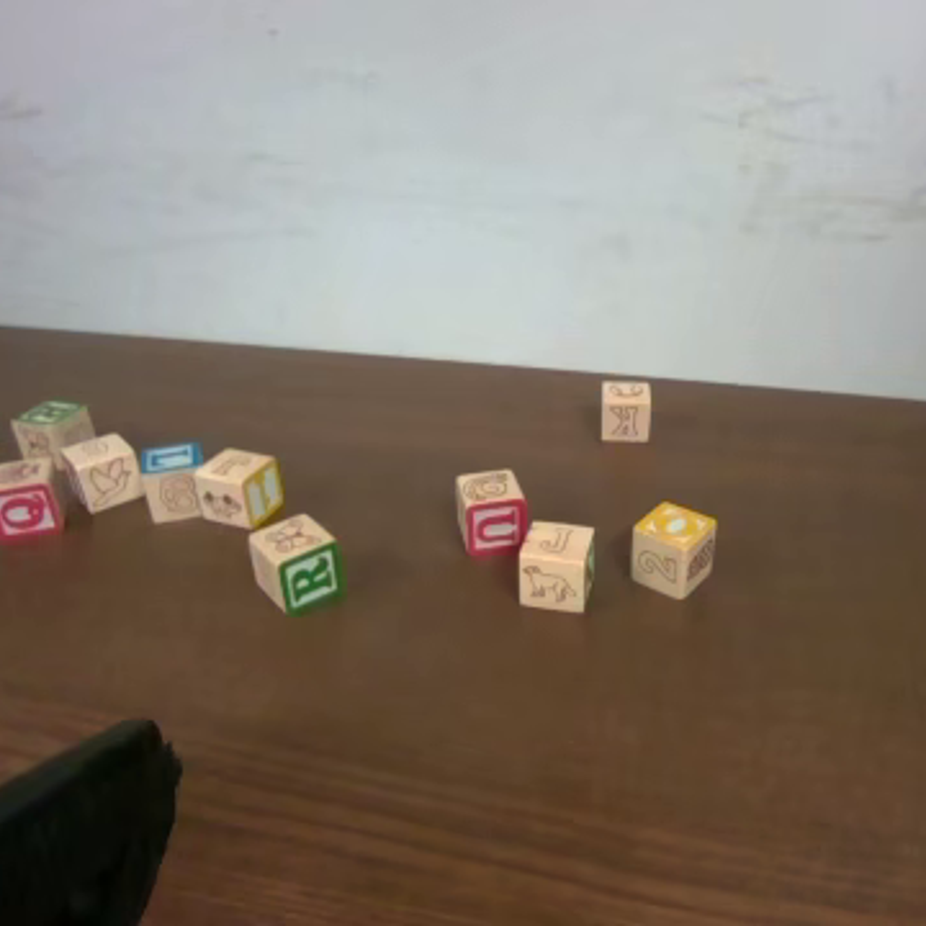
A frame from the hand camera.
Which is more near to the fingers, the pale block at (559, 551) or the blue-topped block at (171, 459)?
the pale block
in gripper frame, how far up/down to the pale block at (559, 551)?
down by 12.3 cm
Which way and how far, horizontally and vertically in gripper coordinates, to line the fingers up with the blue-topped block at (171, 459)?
left by 21.4 cm, then down by 11.3 cm
